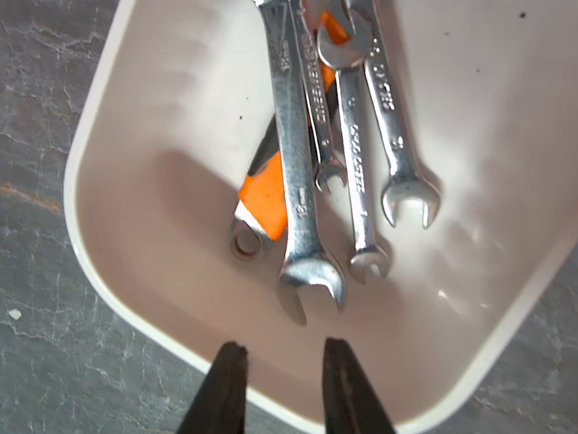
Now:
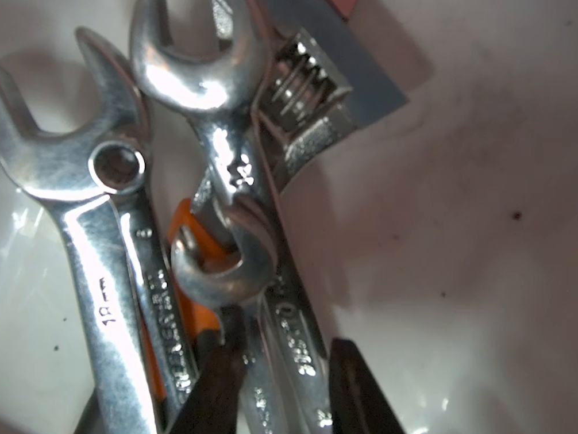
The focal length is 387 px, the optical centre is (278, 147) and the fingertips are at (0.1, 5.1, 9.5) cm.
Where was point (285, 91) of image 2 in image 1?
out of view
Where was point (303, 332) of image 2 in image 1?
[388, 83]
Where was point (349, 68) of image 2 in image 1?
out of view
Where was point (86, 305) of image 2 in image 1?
[272, 59]
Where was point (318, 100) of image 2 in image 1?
out of view
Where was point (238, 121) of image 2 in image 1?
out of view
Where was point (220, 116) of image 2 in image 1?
out of view
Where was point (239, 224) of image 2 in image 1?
[353, 18]
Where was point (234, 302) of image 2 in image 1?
[348, 65]
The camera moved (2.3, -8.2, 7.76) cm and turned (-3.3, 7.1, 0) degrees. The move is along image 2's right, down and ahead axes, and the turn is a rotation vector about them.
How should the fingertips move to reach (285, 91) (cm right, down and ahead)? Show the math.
Same point in image 1: out of view, so can't triangulate
Estimated depth ≈ 8.7 cm
Right of the camera = (x − centre x) × depth ÷ focal length = (285 − 278) × 8.7 ÷ 387 = 0.2 cm
Down from the camera = (y − centre y) × depth ÷ focal length = (91 − 147) × 8.7 ÷ 387 = -1.3 cm
From the fingertips = (right, down, depth) − fingertips = (0.2, -1.3, 8.7) − (0.1, 5.1, 9.5) = (0.1, -6.4, -0.8) cm
Between the fingers? no
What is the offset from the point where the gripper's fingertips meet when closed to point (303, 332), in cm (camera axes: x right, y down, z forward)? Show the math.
Same point in image 1: (388, 83)
Lens distortion: small, but non-square pixels can throw off triangulation
Estimated depth ≈ 9.2 cm
Right of the camera ≈ 0.6 cm
Down from the camera ≈ 4.1 cm
From the fingertips = (right, down, depth) − fingertips = (0.6, 4.1, 9.2) − (0.1, 5.1, 9.5) = (0.5, -1.0, -0.3) cm
Between the fingers? yes
